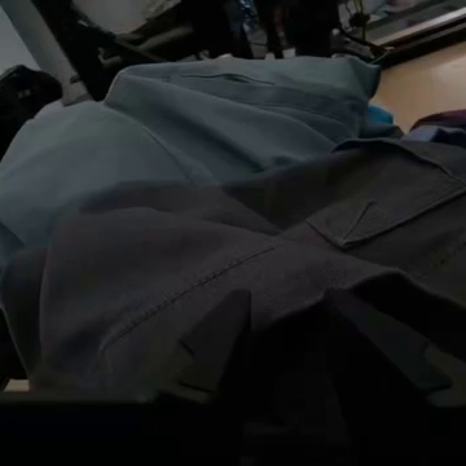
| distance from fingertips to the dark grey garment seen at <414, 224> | 6 centimeters |
